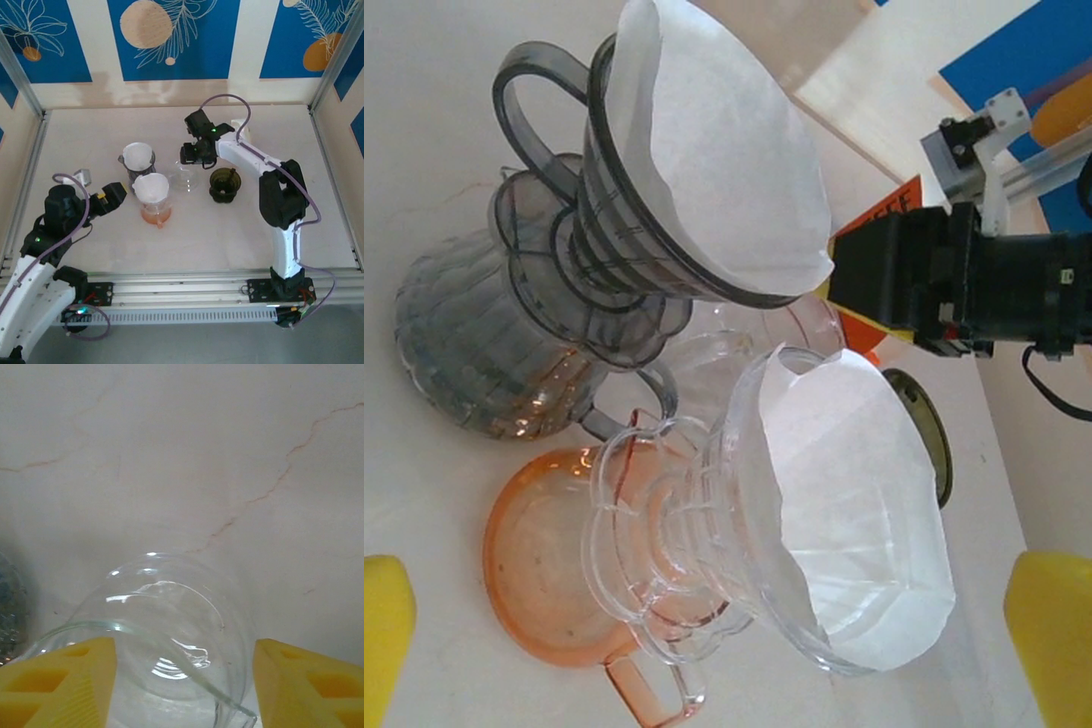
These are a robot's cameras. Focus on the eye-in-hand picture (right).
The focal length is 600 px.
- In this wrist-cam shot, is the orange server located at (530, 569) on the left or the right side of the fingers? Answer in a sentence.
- Relative to the end effector, the orange server located at (530, 569) falls on the left.
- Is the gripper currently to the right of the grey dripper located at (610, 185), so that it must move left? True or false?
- true
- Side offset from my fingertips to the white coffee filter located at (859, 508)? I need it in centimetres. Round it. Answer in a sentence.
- Compared with the fingertips, the white coffee filter located at (859, 508) sits off to the side by 6 centimetres to the right.
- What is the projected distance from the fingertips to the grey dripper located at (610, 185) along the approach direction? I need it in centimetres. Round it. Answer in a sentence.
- Moving straight along its axis, the tool tip reaches the level of the grey dripper located at (610, 185) after 11 centimetres.
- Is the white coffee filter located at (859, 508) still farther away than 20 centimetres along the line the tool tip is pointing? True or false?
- false
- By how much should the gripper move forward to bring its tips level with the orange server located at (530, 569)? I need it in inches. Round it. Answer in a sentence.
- The forward distance from the fingertips along the gripper's axis to the orange server located at (530, 569) is 6 inches.
